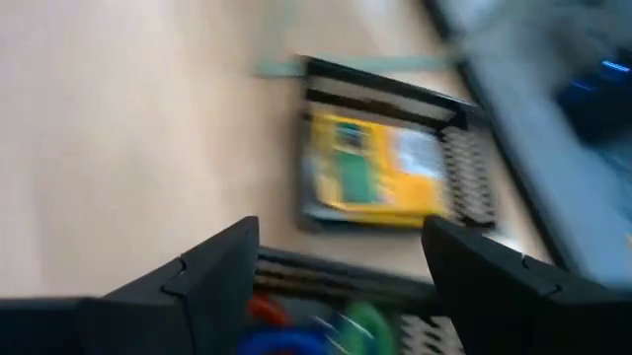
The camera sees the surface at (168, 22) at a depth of 0.23 m.
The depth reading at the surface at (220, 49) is 0.24 m.
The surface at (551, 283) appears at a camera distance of 0.06 m.
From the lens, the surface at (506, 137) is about 0.34 m away.
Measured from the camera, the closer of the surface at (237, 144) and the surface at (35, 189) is the surface at (35, 189).
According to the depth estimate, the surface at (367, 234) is 0.24 m from the camera.
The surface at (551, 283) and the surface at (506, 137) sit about 0.32 m from each other.
